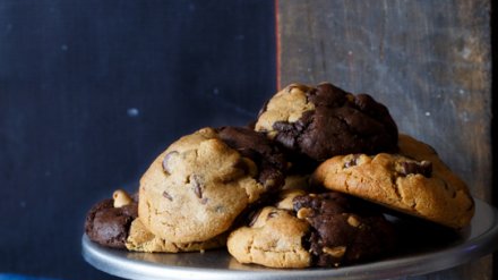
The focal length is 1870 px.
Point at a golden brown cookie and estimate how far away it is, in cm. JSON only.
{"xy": [312, 232], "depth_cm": 91.0}
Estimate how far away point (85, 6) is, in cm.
121.6
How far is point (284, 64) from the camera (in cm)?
113.0
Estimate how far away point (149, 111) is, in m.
1.233
